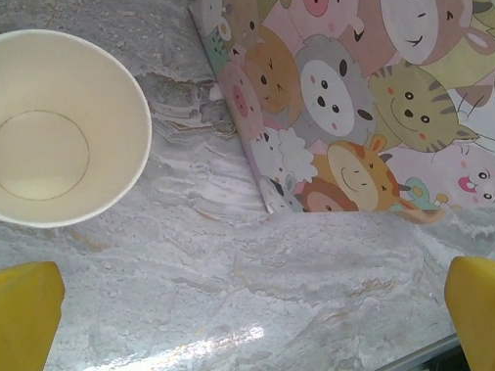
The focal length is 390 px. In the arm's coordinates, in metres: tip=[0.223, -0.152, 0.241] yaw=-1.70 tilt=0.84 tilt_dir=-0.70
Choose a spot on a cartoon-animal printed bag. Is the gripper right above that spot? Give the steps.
Cartoon-animal printed bag: at (377, 33)
Spot straight below the gripper: (93, 244)
Gap right in the image ≈ 0.093 m
Gap up in the image ≈ 0.106 m
Image right, in the arm's axes = (cos(yaw), sin(yaw)) = (cos(-1.70), sin(-1.70)) = (-0.129, -0.992)
Image up, in the arm's axes = (-sin(yaw), cos(yaw)) = (0.992, -0.129)
Move = gap right × image right + gap up × image up = 0.093 × (-0.129, -0.992) + 0.106 × (0.992, -0.129) = (0.093, -0.106) m
Goal = tip + move = (0.223, -0.152) + (0.093, -0.106) = (0.316, -0.258) m
Length of the move = √(0.093² + (-0.106)²) = 0.141 m
Lined up (within 0.02 m)? 0.141 ≥ 0.02, so no
